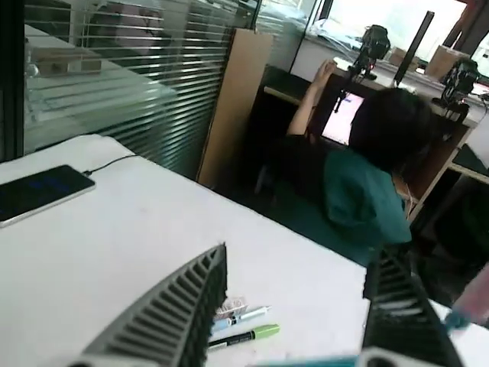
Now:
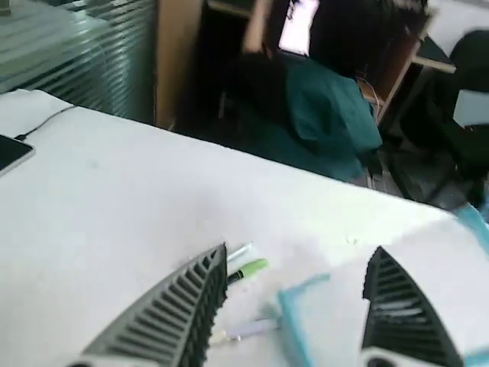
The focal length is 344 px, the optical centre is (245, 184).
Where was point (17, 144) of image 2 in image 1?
[83, 178]
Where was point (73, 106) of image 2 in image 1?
[135, 155]
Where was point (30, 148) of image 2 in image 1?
[93, 183]
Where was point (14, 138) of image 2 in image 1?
[81, 173]
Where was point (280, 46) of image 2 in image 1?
[323, 133]
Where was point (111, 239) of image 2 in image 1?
[141, 276]
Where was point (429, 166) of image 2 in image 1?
[462, 275]
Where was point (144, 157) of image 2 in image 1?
[184, 208]
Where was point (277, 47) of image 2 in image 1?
[320, 135]
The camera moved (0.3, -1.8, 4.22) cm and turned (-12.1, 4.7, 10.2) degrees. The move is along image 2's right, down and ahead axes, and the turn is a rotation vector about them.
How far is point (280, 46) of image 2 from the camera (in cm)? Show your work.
Match in image 1: (323, 133)
Lens distortion: small
With the camera's turn undone = (323, 133) rotated by (12.1, -4.7, -10.2) degrees = (280, 45)
Parallax in y = 45 - 46 = -1 px, too small to triangulate
Depth by eye ~ 135.8 cm
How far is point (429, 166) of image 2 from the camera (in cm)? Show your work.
Match in image 1: (462, 275)
Lens distortion: small
With the camera's turn undone = (462, 275) rotated by (12.1, -4.7, -10.2) degrees = (426, 164)
Parallax in x = 426 - 429 = -3 px, too small to triangulate
Depth by eye ~ 217.3 cm
